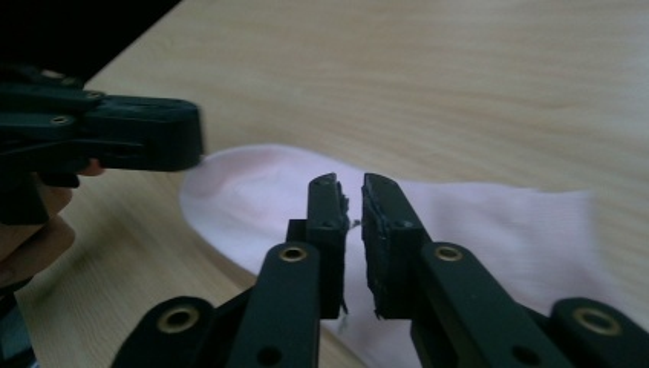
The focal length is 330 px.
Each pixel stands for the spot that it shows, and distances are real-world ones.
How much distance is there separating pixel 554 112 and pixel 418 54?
0.09 meters

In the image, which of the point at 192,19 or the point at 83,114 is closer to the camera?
the point at 83,114

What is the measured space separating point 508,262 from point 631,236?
0.140 ft

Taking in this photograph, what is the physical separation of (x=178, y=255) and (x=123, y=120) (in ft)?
0.30

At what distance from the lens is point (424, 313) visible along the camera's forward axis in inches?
2.81

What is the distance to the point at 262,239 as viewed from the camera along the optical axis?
169mm

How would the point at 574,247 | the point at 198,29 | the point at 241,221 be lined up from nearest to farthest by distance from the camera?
the point at 574,247 → the point at 241,221 → the point at 198,29

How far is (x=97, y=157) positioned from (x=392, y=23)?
21.7cm

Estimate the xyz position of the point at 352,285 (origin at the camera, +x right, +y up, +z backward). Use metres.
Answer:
(0.012, -0.043, -0.140)

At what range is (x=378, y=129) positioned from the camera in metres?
0.20

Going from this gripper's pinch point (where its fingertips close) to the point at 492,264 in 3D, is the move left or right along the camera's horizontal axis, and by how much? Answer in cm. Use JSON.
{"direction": "right", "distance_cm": 5.9}

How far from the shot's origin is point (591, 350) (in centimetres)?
5.0

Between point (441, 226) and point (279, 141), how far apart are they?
120mm

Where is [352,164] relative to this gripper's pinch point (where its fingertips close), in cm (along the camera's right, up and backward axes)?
(0.8, 1.7, -7.6)

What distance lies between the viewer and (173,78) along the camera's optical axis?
336 millimetres

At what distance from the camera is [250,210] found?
0.18 metres

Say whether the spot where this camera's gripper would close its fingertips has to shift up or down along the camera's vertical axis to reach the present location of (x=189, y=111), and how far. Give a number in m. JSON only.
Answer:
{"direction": "up", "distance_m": 0.038}

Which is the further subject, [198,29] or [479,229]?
[198,29]

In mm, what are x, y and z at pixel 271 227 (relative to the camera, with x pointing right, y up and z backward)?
(-27, -23, -174)

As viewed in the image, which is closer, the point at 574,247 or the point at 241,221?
the point at 574,247

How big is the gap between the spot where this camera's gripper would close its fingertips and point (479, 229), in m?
0.07

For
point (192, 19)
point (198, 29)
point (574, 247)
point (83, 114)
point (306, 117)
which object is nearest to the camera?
point (574, 247)

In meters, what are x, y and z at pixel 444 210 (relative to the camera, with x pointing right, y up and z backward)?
(0.056, -0.013, -0.153)

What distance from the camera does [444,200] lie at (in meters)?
0.16

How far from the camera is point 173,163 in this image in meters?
0.14

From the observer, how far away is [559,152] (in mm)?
149

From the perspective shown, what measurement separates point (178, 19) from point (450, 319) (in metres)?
0.49
